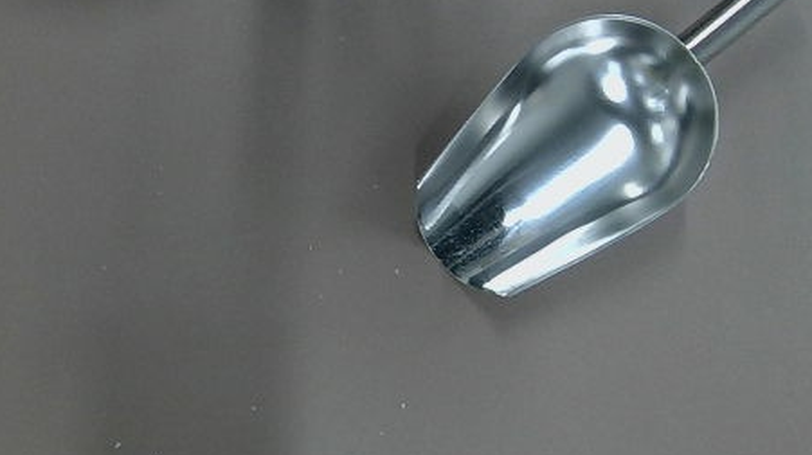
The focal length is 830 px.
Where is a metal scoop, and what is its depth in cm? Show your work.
Pixel: (587, 142)
Endpoints: (601, 17), (694, 185)
Size in the image = √((694 − 601)² + (185 − 17)²) = 192 px
True size ≈ 8.9 cm
Distance = focal length × true size ÷ size in the image = 830 × 8.9 ÷ 192 = 38.5 cm
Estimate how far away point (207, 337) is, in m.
0.396
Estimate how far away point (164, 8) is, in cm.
42.2
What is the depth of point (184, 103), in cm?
41.4
